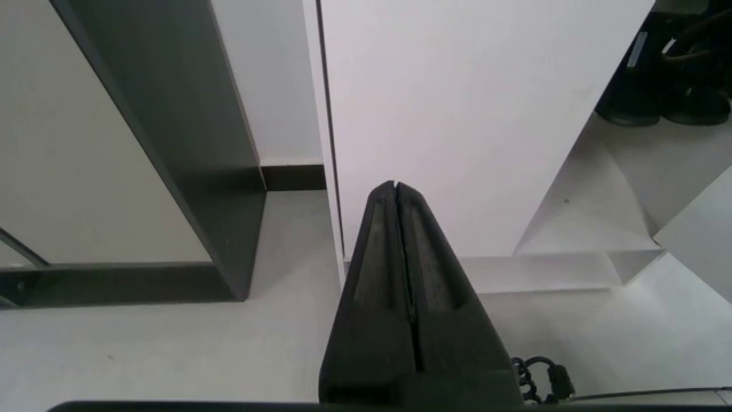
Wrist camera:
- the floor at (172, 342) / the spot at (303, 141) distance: 37.4cm
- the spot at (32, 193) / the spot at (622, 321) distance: 77.5cm
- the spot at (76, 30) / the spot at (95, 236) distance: 26.3cm
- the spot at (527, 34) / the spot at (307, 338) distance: 46.7cm
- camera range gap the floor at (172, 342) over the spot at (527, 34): 27.1cm
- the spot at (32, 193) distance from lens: 37.9cm
